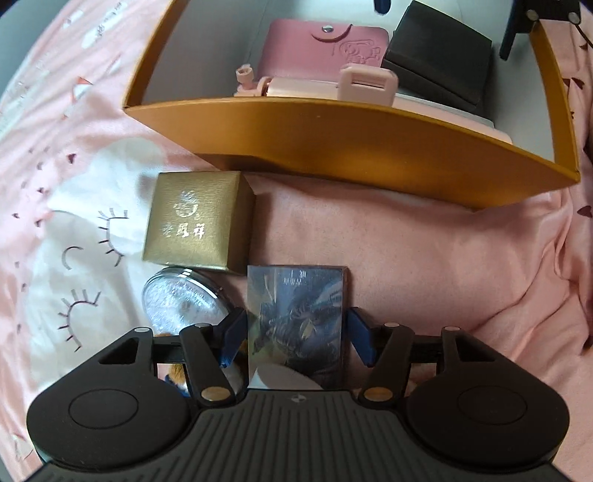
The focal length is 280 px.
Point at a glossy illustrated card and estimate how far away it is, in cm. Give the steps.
Location: (297, 315)
Opposite edges: (294, 370), (298, 265)
Span in the image = √((298 − 294)² + (370 − 265)²) = 105 px
Physical span ≈ 5.5 cm
Depth = focal length × physical span ÷ span in the image = 280 × 5.5 ÷ 105 = 14.7 cm
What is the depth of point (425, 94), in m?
0.160
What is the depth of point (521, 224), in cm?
14.1
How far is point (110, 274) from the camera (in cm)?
18.9
